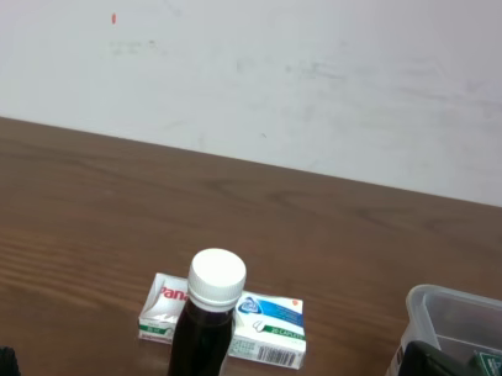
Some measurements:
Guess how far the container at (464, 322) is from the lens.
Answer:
24.6 centimeters.
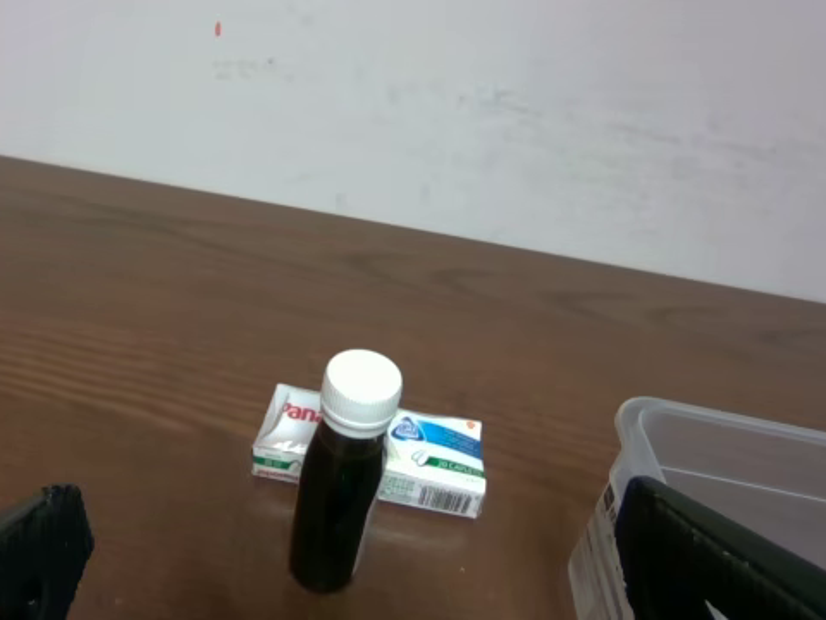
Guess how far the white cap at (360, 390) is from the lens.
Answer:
20.5 centimeters.
